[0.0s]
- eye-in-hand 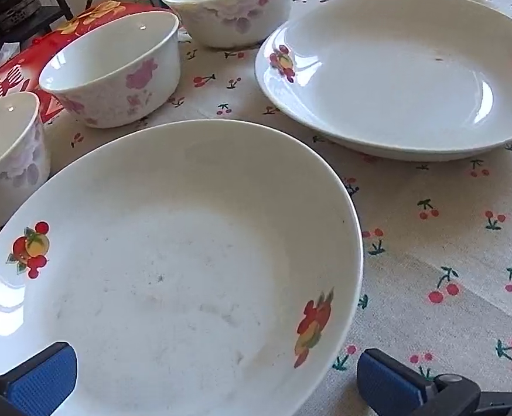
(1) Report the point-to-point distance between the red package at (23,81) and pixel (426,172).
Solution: 522 mm.
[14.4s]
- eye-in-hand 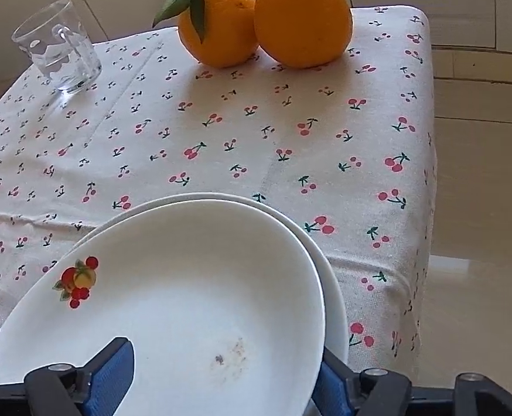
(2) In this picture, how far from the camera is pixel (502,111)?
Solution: 976 mm.
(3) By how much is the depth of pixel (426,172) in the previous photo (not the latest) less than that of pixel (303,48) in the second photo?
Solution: 123 mm.
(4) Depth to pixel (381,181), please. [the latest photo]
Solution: 260 mm.
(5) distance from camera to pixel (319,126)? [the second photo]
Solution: 309 mm.
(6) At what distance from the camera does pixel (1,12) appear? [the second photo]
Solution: 1377 mm.
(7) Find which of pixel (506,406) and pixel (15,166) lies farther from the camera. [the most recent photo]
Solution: Pixel (15,166).
